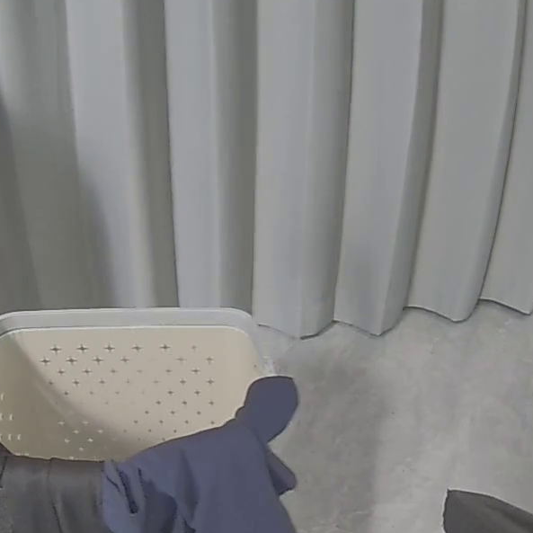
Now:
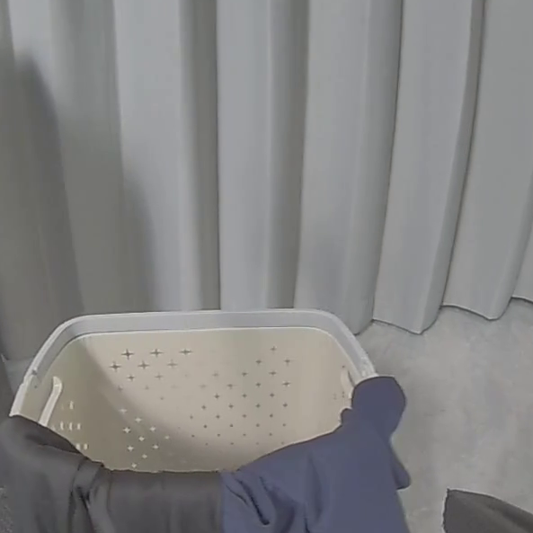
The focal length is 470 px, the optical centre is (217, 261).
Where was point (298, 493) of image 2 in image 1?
[171, 485]
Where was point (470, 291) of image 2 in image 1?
[434, 293]
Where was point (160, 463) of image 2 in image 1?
[97, 456]
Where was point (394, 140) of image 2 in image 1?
[348, 140]
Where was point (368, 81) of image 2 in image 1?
[316, 81]
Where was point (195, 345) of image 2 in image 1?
[118, 342]
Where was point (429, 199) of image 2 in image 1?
[384, 199]
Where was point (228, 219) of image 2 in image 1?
[182, 220]
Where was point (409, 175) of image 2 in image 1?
[364, 175]
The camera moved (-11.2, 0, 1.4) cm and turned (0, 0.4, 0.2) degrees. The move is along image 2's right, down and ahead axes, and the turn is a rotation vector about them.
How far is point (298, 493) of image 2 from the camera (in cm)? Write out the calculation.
Match in image 1: (171, 485)
Lens distortion: too large to triangulate
Depth ≈ 37.2 cm
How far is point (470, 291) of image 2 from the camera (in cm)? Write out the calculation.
Match in image 1: (434, 293)
Lens distortion: too large to triangulate
Depth ≈ 117.2 cm
